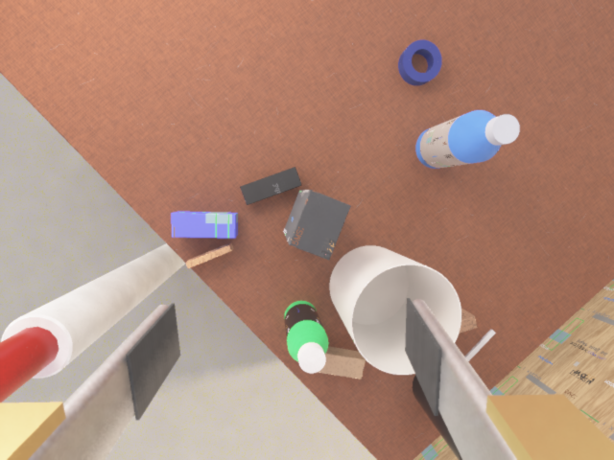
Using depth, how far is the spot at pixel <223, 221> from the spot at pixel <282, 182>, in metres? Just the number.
0.10
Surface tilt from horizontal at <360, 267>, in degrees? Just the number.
89
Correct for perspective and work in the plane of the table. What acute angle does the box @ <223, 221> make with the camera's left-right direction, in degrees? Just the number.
2
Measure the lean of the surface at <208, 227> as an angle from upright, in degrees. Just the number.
90
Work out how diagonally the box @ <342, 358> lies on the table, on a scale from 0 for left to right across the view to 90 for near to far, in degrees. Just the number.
12
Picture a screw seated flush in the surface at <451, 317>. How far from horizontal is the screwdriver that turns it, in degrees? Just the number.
1
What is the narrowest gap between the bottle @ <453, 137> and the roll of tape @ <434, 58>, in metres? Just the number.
0.06
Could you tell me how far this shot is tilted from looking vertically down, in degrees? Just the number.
8
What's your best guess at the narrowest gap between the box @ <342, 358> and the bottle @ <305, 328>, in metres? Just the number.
0.02
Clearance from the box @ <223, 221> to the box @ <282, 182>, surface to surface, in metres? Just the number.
0.02
